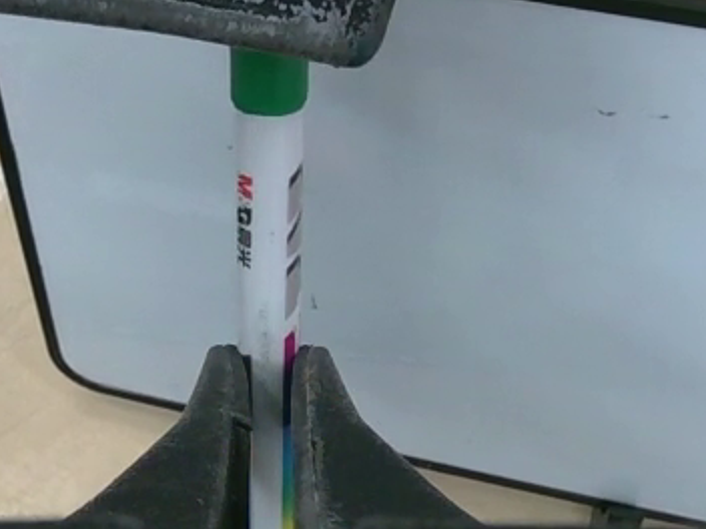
If I'm looking through this camera, how far away is point x=582, y=227? Reply in plain English.
Answer: The estimated depth of point x=582, y=227 from the camera is 25.5 cm.
Can you measure point x=544, y=475 to point x=91, y=177? Reply in plain English.
Answer: distance from point x=544, y=475 to point x=91, y=177 is roughly 20.6 cm
What distance is point x=91, y=177 from the camera at? Reply in plain English.
Answer: The estimated depth of point x=91, y=177 from the camera is 27.6 cm.
Could you estimate how far point x=486, y=207 is from the camera? Reply in plain English.
Answer: Point x=486, y=207 lies at roughly 25.6 cm from the camera.
